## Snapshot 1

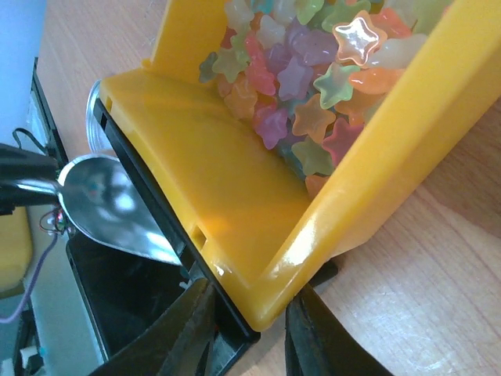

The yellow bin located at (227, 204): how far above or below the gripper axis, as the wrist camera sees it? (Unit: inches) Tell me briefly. Looks like 0.7 inches up.
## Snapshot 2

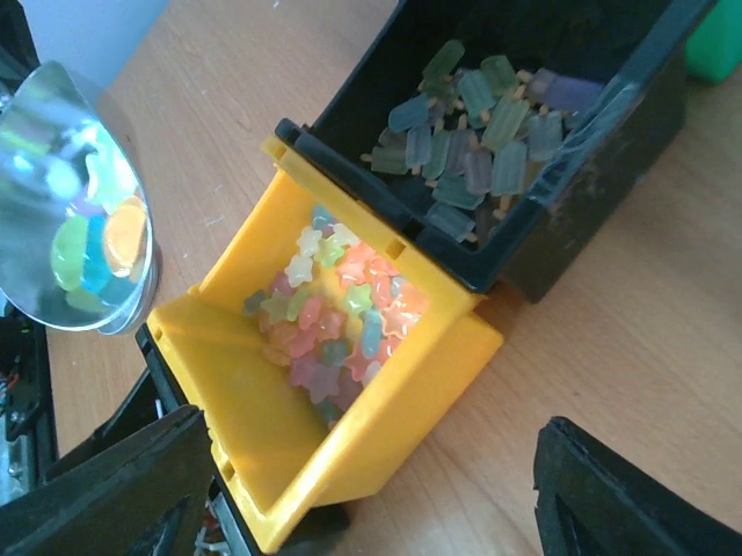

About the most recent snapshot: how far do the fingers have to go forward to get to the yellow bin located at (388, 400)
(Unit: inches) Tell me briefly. Something like 1.9 inches.
